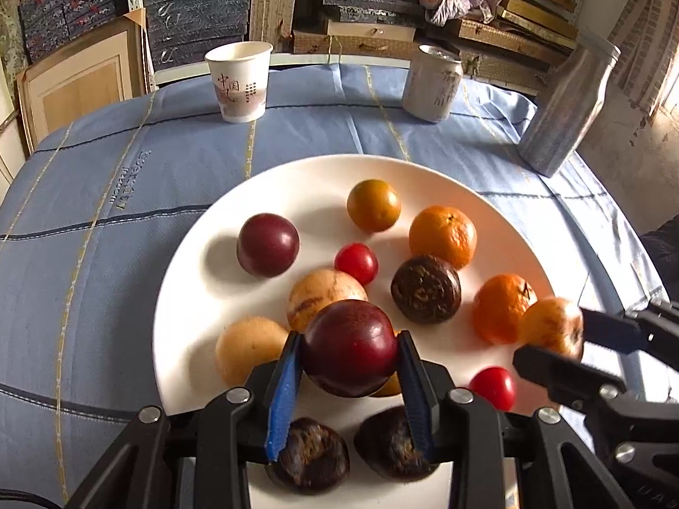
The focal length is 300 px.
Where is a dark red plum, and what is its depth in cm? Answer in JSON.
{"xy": [347, 344], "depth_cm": 10.2}
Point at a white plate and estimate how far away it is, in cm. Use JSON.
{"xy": [314, 188], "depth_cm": 21.7}
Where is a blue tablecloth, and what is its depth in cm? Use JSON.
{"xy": [108, 262], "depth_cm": 18.5}
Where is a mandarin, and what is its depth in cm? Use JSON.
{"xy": [501, 308], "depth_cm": 16.0}
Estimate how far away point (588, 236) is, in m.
0.266
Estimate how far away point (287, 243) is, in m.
0.171
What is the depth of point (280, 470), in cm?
10.9
